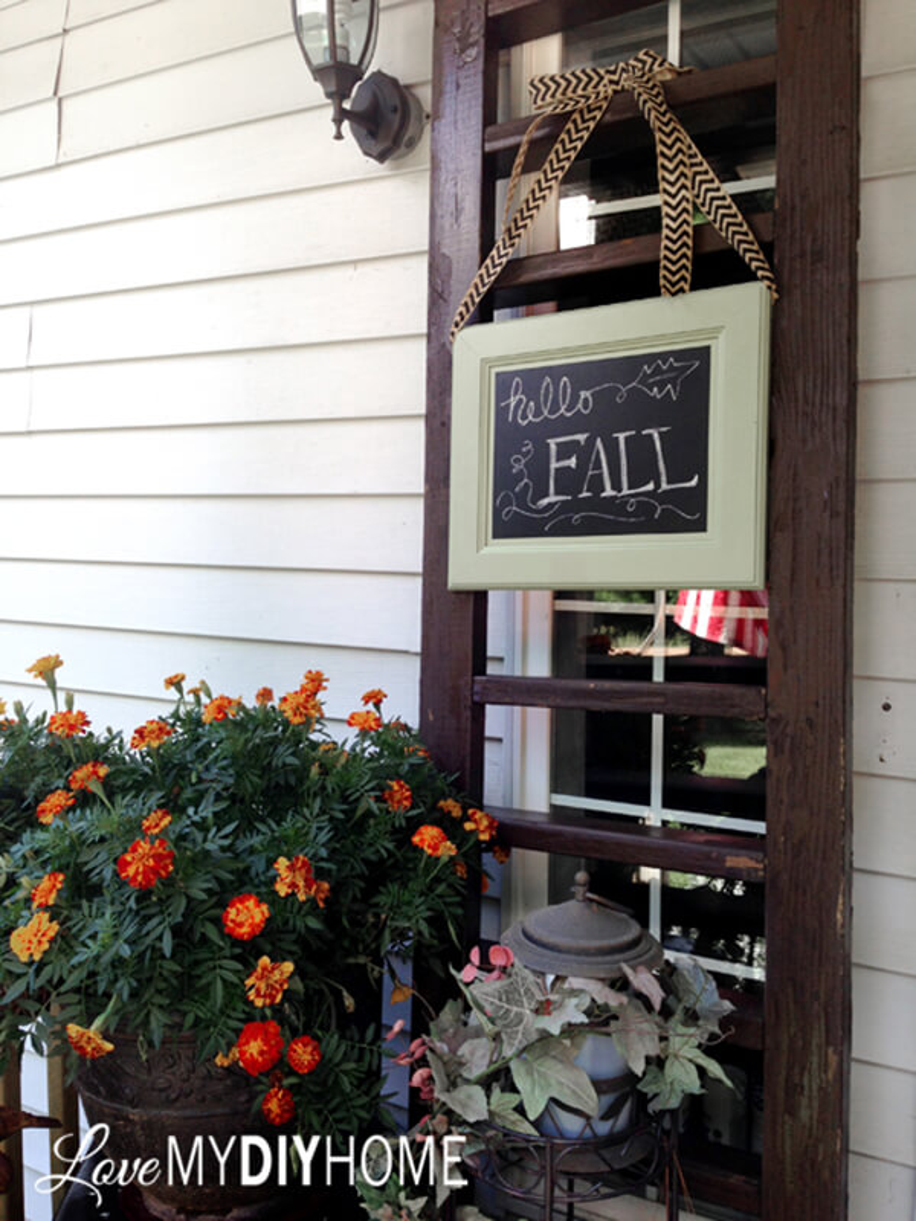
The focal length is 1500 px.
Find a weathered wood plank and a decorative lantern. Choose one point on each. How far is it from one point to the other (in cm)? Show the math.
Weathered wood plank: pixel (623, 696), depth ≈ 190.4 cm
Decorative lantern: pixel (596, 959), depth ≈ 167.9 cm
Difference in the image plane ≈ 28.6 cm
Depth difference = 190.4 - 167.9 = 22.5 cm
Straight-line distance = sqrt(difference in the image plane^2 + depth difference^2) = sqrt(28.6^2 + 22.5^2) = 36.4 cm
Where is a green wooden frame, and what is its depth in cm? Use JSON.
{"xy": [620, 551], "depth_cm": 188.9}
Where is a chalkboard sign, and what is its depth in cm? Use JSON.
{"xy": [614, 446], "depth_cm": 190.4}
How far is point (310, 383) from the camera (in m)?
2.352
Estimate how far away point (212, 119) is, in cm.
247.0
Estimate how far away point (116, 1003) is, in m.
1.642
